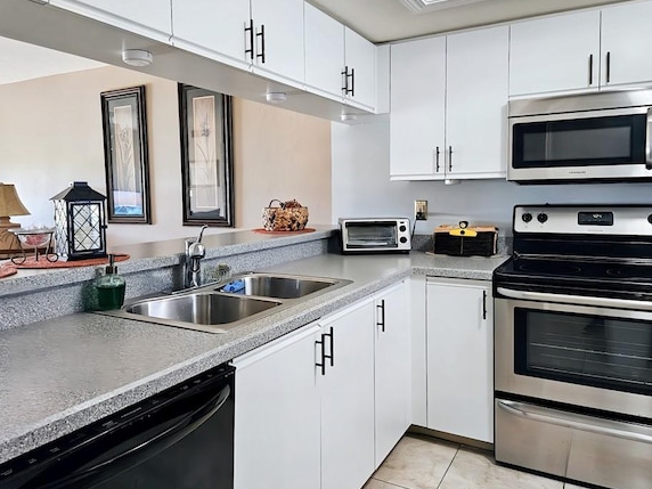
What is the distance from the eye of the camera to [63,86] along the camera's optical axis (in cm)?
531

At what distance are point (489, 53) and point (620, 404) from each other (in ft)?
5.96

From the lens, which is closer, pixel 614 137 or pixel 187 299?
pixel 187 299

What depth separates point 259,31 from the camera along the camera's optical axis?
6.38ft

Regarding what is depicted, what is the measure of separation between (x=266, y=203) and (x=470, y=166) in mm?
1895

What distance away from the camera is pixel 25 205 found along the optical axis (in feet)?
19.2

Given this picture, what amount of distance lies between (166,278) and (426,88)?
1.81 metres

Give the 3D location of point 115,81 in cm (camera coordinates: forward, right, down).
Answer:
(492, -209, -162)

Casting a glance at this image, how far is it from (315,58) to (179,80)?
2.11 ft

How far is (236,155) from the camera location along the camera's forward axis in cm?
421

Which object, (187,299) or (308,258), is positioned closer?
(187,299)

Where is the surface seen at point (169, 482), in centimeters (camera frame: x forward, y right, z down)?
(111, -35, 53)

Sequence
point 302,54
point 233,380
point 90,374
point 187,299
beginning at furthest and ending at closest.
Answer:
point 302,54 > point 187,299 > point 233,380 > point 90,374

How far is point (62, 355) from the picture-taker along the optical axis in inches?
47.3

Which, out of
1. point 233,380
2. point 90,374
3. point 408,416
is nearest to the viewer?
point 90,374

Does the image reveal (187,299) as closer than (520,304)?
Yes

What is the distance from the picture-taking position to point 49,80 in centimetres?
544

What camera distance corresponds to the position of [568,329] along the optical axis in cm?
224

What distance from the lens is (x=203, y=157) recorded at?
4.39 metres

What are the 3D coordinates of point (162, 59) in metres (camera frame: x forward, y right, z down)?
(1.77, -0.58, -0.66)

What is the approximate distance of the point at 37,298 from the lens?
4.88ft

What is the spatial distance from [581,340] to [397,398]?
0.88m

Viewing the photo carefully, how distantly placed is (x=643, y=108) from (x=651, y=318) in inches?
37.7
